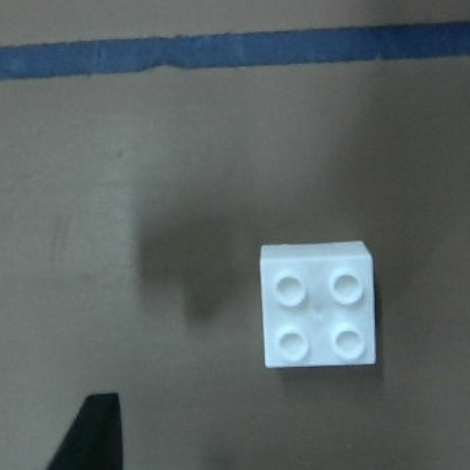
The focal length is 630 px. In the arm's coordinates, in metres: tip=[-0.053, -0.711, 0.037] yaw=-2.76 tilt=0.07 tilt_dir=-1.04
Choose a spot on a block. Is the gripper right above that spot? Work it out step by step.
Block: at (317, 287)
Going straight down, the gripper lands at: (306, 372)
Error right in the image ≈ 0.003 m
Error up in the image ≈ 0.025 m
Image right, in the arm's axes = (cos(yaw), sin(yaw)) = (cos(-2.76), sin(-2.76)) = (-0.928, -0.372)
Image up, in the arm's axes = (-sin(yaw), cos(yaw)) = (0.372, -0.928)
Move = error right × image right + error up × image up = 0.003 × (-0.928, -0.372) + 0.025 × (0.372, -0.928) = (0.007, -0.024) m
Goal = tip + move = (-0.053, -0.711) + (0.007, -0.024) = (-0.046, -0.735) m
Length of the move = √(0.007² + (-0.024)²) = 0.025 m
Lined up (within 0.02 m)? 0.025 ≥ 0.02, so no
